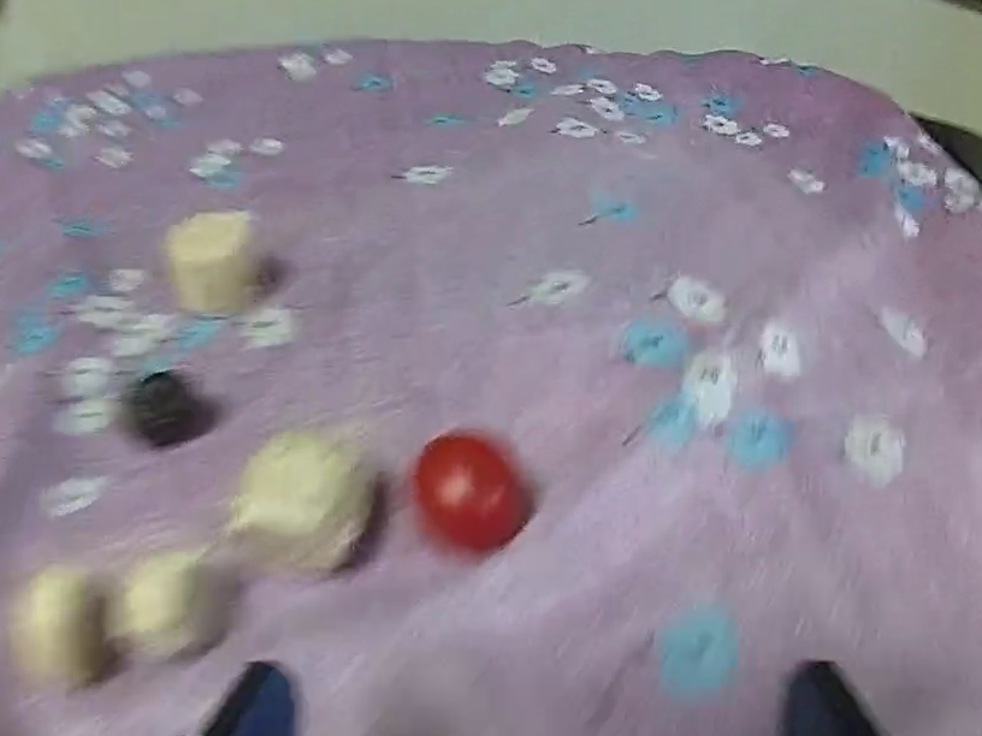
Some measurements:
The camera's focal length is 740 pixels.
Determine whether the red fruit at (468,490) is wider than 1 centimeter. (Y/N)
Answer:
Y
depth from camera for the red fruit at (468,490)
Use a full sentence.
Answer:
The red fruit at (468,490) is at a depth of 17 centimeters.
